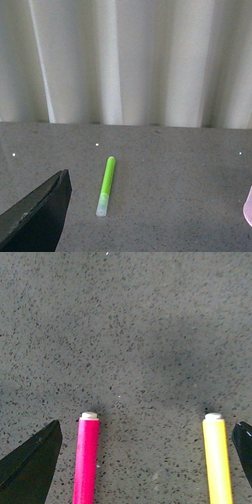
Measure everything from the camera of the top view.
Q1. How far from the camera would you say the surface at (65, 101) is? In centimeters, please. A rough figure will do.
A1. approximately 64 cm

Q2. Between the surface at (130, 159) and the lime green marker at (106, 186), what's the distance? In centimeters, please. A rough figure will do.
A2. approximately 10 cm

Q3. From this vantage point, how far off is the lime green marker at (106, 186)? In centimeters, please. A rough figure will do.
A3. approximately 47 cm

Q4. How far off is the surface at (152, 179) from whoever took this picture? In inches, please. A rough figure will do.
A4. approximately 19 in

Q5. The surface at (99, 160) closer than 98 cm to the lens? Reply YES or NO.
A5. YES

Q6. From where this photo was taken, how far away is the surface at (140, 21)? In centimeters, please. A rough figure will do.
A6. approximately 53 cm

